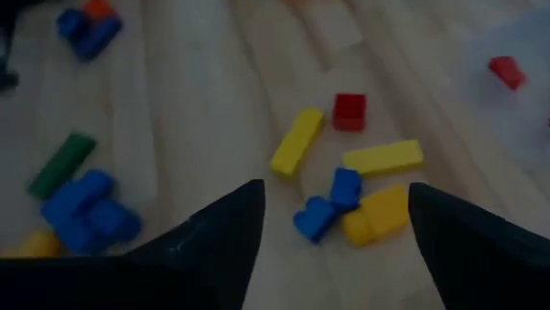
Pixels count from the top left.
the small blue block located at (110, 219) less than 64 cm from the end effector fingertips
yes
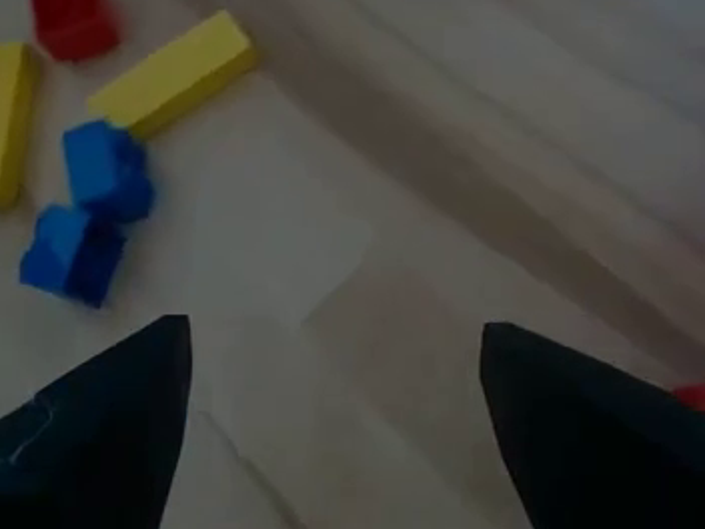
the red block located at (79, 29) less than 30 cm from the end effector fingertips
yes
